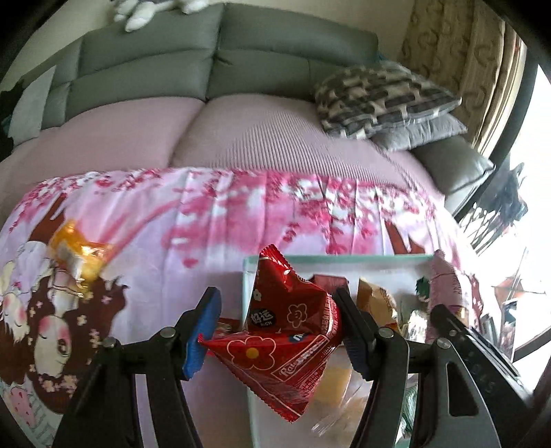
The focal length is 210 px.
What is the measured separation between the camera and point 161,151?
0.40m

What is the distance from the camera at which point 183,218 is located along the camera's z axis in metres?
0.25

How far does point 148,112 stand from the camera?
1.638ft

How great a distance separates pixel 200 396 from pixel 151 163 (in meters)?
0.42

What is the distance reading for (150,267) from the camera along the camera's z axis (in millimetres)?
205

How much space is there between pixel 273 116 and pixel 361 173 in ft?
0.94

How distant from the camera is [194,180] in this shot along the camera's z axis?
308mm

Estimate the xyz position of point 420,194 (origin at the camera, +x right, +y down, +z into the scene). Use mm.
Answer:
(368, -108, 433)

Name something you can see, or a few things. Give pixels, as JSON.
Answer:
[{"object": "crumpled red packet", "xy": [289, 331]}]

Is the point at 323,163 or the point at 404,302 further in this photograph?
the point at 323,163

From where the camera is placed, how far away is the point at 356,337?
0.08m

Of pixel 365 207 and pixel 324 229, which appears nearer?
pixel 324 229

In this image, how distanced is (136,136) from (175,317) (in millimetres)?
472

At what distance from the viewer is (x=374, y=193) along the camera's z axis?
0.37 metres

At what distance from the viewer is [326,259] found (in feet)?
0.74

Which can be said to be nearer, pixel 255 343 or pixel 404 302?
pixel 255 343

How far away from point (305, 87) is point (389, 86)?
0.41 metres

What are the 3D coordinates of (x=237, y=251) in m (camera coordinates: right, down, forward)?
(-0.042, 0.016, 0.239)
